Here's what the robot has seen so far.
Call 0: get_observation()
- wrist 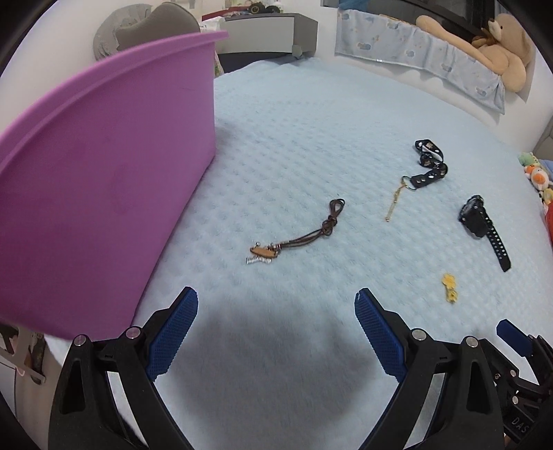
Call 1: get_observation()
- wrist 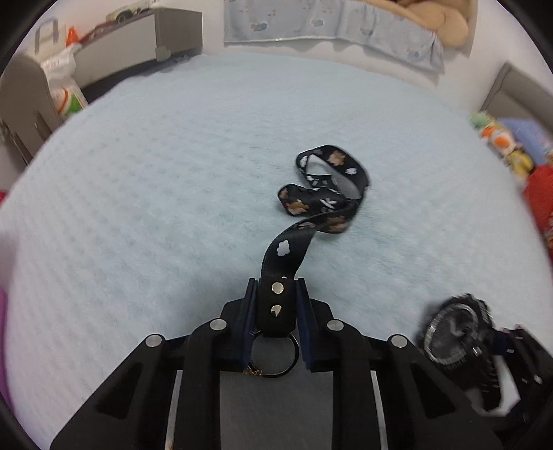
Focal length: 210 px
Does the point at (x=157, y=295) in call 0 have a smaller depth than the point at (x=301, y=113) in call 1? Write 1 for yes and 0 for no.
1
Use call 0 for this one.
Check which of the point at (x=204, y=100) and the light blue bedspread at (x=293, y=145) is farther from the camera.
The light blue bedspread at (x=293, y=145).
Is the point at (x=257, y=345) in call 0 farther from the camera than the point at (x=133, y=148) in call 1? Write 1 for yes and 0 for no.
0
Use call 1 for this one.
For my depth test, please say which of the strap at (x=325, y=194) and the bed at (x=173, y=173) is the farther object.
The bed.
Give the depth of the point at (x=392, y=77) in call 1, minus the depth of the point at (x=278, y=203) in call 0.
51.3 cm.
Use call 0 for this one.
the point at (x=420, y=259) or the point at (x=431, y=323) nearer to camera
The point at (x=431, y=323).
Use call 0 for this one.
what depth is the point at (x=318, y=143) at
31.5 cm.
